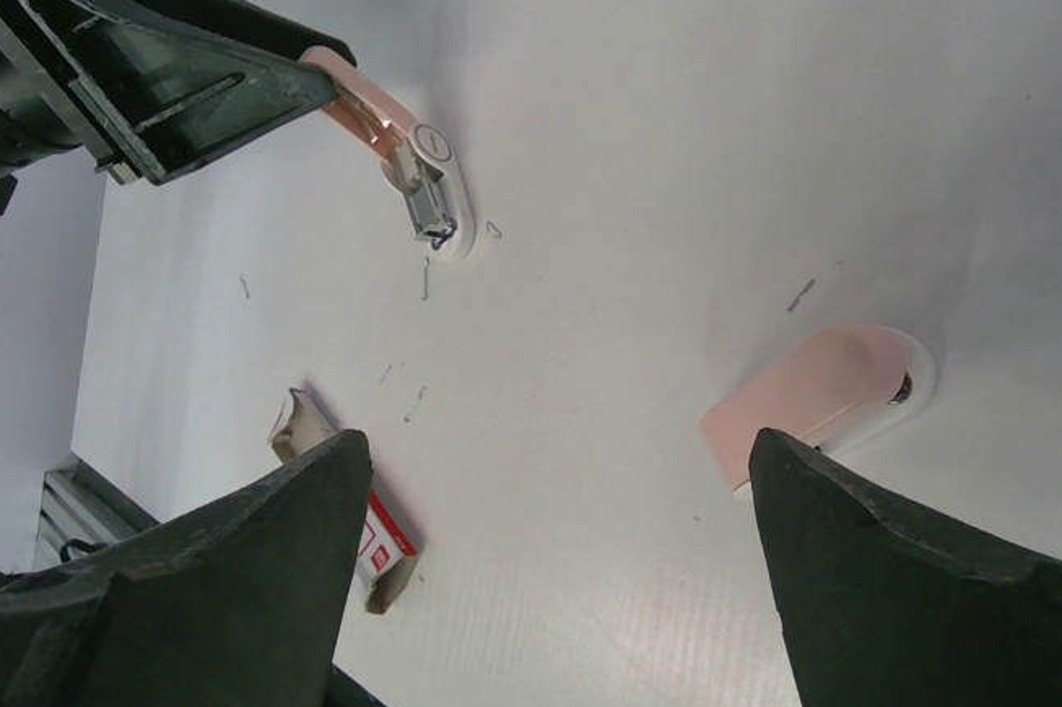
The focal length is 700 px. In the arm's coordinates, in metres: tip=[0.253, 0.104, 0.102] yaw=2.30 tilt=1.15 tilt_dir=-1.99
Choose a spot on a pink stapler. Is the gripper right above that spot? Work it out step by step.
Pink stapler: pixel (848, 386)
Where the gripper would land: (721, 439)
Error right in the picture ≈ 0.040 m
Error up in the picture ≈ 0.014 m
Picture right, in the arm's axes = (cos(yaw), sin(yaw)) = (cos(2.30), sin(2.30)) = (-0.666, 0.746)
Picture up, in the arm's axes = (-sin(yaw), cos(yaw)) = (-0.746, -0.666)
Move = error right × picture right + error up × picture up = 0.040 × (-0.666, 0.746) + 0.014 × (-0.746, -0.666) = (-0.037, 0.021) m
Goal = tip + move = (0.253, 0.104) + (-0.037, 0.021) = (0.216, 0.125) m
Distance to move = √((-0.037)² + 0.021²) = 0.043 m
Lined up (within 0.02 m)? 0.043 ≥ 0.02, so no
